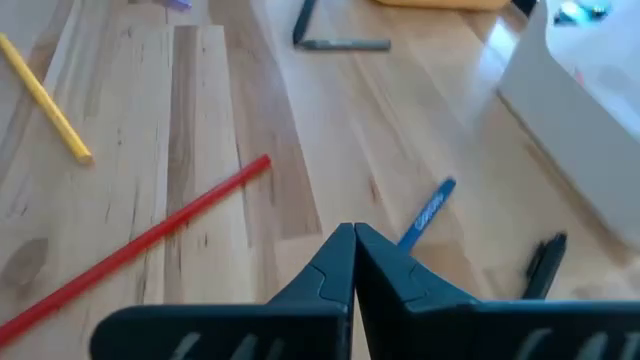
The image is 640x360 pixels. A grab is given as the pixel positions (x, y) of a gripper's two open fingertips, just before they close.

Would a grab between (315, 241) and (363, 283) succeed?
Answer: No

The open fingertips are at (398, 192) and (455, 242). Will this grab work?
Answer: Yes

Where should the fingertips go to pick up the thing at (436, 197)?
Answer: [[409, 197], [450, 225]]

